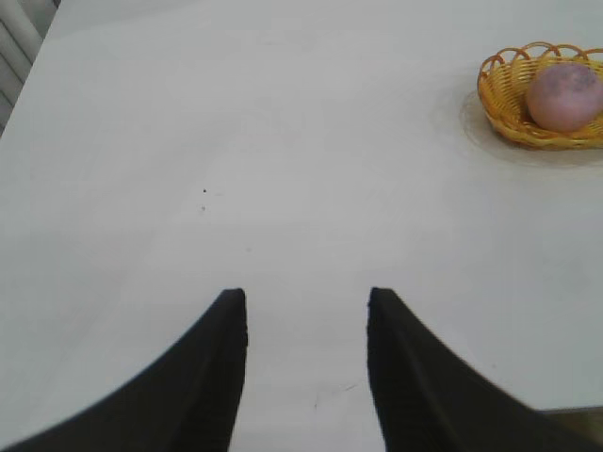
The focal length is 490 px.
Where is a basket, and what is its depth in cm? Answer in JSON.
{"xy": [499, 103], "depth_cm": 45.1}
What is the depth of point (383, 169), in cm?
43.1
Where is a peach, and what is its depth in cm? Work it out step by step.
Position in the image: (564, 97)
Endpoints: (563, 62), (563, 132)
Size in pixels = 132 − 62 = 70 px
Physical size ≈ 6.0 cm
Distance = focal length × physical size ÷ size in pixels = 490 × 6.0 ÷ 70 = 42.0 cm
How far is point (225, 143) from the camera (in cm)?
44.8
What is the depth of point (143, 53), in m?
0.521
